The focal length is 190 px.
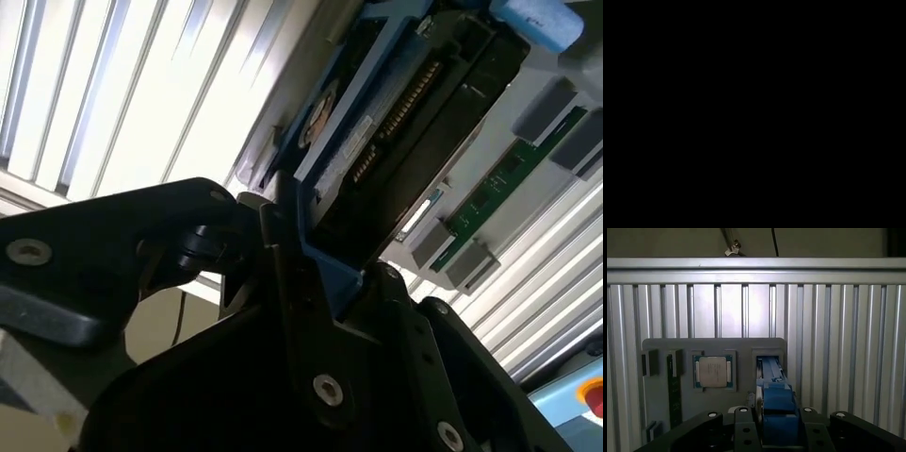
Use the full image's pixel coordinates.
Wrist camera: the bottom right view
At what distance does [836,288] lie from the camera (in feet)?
0.848

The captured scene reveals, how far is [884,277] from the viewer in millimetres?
257

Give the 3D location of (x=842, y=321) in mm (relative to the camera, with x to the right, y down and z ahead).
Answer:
(122, -29, 264)

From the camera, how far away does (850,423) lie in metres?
0.100

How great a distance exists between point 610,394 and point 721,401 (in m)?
0.170

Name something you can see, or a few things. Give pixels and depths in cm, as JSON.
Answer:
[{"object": "green memory stick", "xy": [675, 396], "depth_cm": 25.2}, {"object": "small square chip", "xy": [713, 372], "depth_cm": 24.7}]

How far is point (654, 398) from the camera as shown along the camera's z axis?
0.268 m

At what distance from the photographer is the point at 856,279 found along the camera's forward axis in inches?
10.14

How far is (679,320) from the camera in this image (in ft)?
0.867

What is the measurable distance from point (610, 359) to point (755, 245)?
0.796 metres

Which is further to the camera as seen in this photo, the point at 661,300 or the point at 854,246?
the point at 854,246

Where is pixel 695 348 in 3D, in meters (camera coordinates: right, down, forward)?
(-0.085, 0.009, 0.256)

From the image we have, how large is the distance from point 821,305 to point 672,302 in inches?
8.35

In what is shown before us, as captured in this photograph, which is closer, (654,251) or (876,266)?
(876,266)

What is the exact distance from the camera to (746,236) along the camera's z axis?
0.863 m

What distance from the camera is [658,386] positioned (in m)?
0.265

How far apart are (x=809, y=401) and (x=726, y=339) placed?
5.99 inches

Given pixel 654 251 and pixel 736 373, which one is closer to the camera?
pixel 736 373
